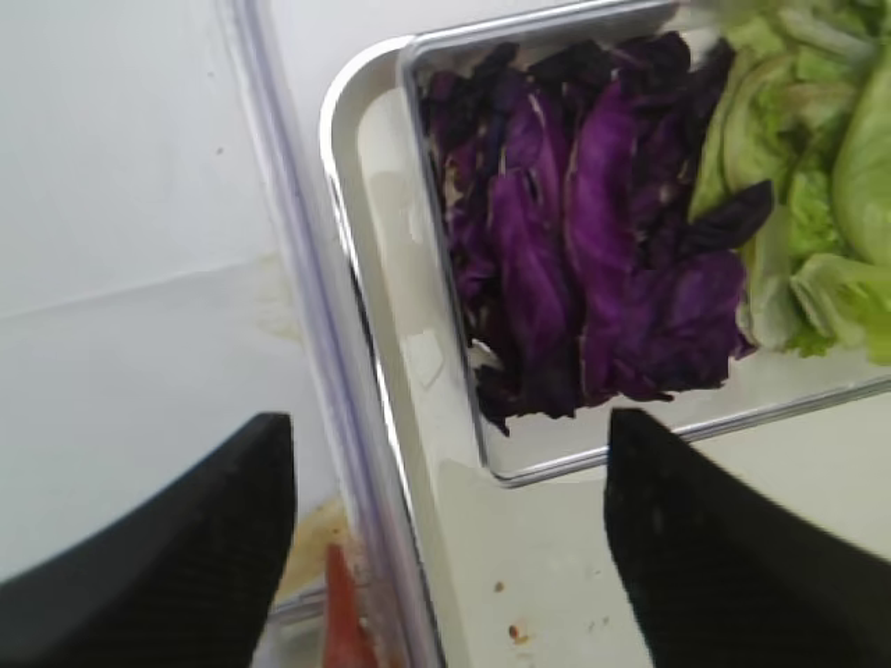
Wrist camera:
In photo terms, if a rope tied to the lettuce at <809, 210> is pulled rightwards, does the lettuce at <809, 210> move toward the centre or away from the centre? Return JSON.
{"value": "away from the centre"}

Which vertical rule-of-thirds line is the cabbage at <592, 280> nearer to: left or right? Return JSON.
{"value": "right"}

Would a rightward swipe starting at the cabbage at <592, 280>, as seen by the camera, head toward the lettuce at <809, 210>? Return JSON.
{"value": "yes"}

